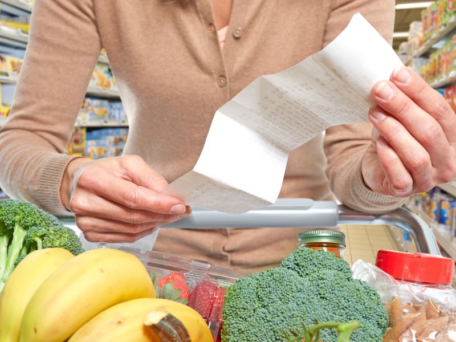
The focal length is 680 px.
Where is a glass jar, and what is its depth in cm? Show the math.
Location: (324, 240)
Endpoints: (299, 237), (345, 244)
Size in the image = sqrt((345 - 299)^2 + (244 - 237)^2) = 47 px
Actual size ≈ 4.7 cm
Distance = focal length * actual size / size in the image = 680 * 4.7 / 47 = 68.0 cm
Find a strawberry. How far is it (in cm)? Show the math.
Location: (203, 298)
Endpoints: (199, 314), (207, 280)
Size in the image = sqrt((207 - 199)^2 + (314 - 280)^2) = 35 px
Actual size ≈ 3.5 cm
Distance = focal length * actual size / size in the image = 680 * 3.5 / 35 = 68.0 cm
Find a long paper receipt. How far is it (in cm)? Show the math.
Location: (284, 121)
Endpoints: (186, 203), (383, 39)
Size in the image = sqrt((383 - 186)^2 + (203 - 39)^2) = 256 px
Actual size ≈ 27.5 cm
Distance = focal length * actual size / size in the image = 680 * 27.5 / 256 = 73.0 cm
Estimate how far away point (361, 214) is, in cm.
94.2
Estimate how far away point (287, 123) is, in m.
0.750
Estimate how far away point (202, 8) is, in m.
1.092
